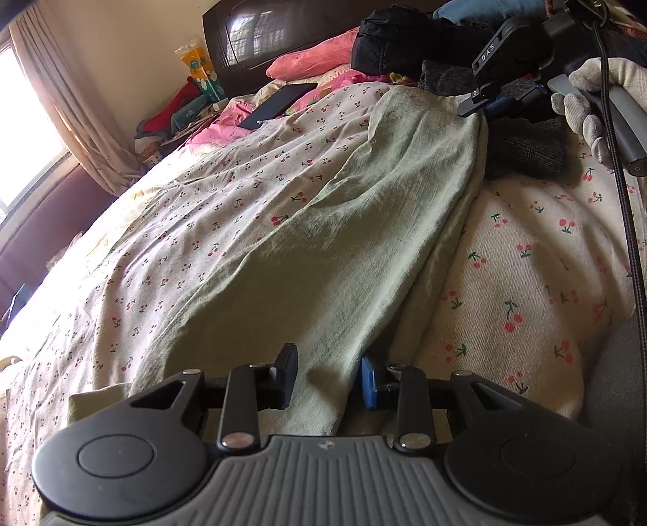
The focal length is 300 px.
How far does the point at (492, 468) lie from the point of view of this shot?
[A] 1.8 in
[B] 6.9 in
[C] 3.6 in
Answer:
[A] 1.8 in
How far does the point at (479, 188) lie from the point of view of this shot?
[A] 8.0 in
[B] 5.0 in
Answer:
[A] 8.0 in
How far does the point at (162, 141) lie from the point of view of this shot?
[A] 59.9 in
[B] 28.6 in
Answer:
[A] 59.9 in
